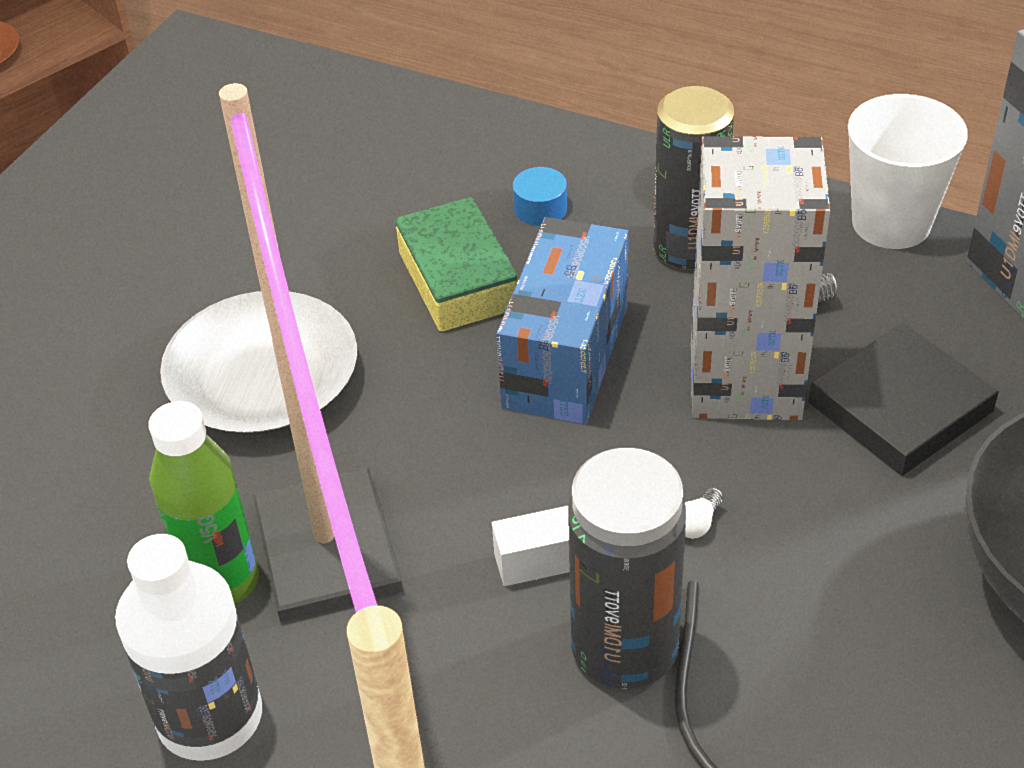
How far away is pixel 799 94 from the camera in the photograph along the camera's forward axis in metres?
2.80

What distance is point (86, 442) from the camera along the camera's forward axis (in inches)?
43.11

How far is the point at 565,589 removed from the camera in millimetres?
994

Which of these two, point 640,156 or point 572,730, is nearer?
point 572,730

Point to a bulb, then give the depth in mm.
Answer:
[701, 513], 1002 mm

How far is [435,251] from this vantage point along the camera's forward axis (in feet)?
3.81

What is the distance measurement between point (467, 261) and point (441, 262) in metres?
0.02

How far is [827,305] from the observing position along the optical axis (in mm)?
1156

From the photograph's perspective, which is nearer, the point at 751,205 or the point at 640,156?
the point at 751,205

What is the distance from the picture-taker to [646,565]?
851 mm

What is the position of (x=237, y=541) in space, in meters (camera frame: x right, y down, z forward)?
(-0.166, 0.095, 0.964)

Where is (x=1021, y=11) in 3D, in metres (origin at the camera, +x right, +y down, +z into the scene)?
(0.939, -0.687, 2.944)

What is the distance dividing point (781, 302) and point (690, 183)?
0.513ft

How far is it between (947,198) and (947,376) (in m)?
1.60

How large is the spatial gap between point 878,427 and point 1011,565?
12.5 cm

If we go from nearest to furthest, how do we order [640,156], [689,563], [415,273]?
[689,563] < [415,273] < [640,156]

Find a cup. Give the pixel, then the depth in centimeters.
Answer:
(896, 188), 114.2 centimeters

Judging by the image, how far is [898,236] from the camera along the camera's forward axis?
1183 mm

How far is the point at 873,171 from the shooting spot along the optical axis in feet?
3.74
